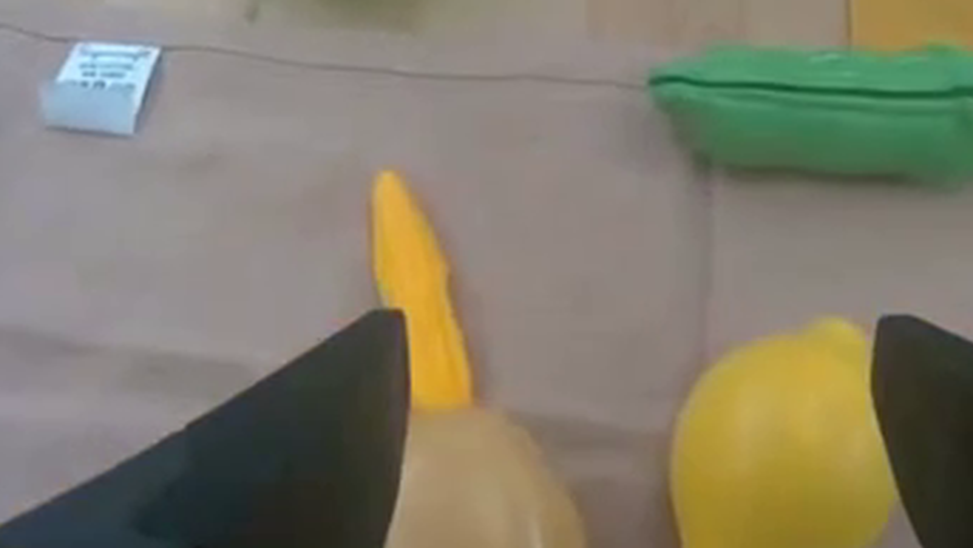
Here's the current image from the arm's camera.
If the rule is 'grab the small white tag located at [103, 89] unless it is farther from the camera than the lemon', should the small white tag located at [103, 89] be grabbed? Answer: no
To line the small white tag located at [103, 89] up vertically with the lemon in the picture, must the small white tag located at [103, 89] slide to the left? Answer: no
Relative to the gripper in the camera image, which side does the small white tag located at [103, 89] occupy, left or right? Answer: left
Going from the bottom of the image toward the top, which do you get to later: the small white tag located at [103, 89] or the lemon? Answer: the small white tag
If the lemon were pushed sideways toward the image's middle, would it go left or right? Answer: left
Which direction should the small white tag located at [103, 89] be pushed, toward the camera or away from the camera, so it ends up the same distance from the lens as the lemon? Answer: toward the camera
